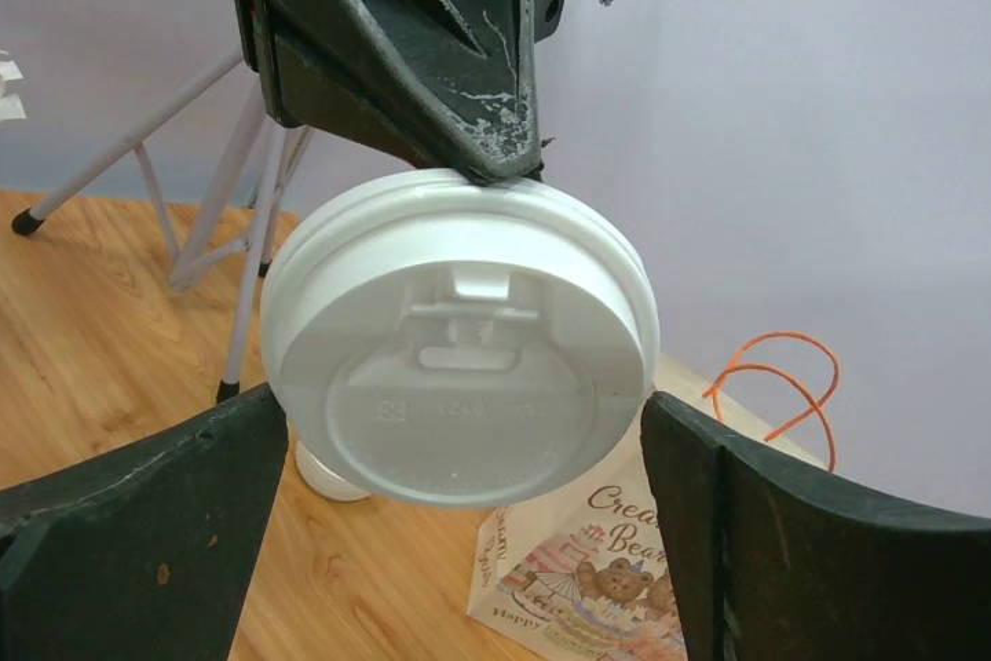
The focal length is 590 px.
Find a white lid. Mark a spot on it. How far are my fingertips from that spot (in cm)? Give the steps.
Where the fingertips would meet: at (463, 398), depth ~ 14.9 cm
White lid: at (461, 322), depth ~ 10.6 cm
Forward = object depth - fingertip depth = 10.6 - 14.9 = -4.3 cm
Right of the fingertips ~ 0.1 cm
Down from the fingertips ~ -1.9 cm
Straight-line distance = sqrt(forward**2 + right**2 + down**2) = sqrt((-4.3)**2 + 0.1**2 + (-1.9)**2) = 4.7 cm
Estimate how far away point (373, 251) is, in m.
0.102
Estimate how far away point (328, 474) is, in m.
0.516
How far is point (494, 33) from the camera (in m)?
0.128
